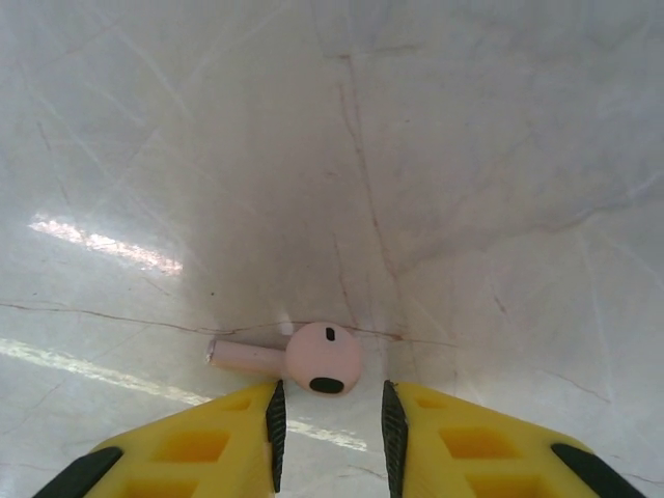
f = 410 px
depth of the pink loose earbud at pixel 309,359 84 millimeters
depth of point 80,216 74 millimeters
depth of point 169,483 56 millimeters
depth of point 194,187 73 millimeters
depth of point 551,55 67 millimeters
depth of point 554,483 52 millimeters
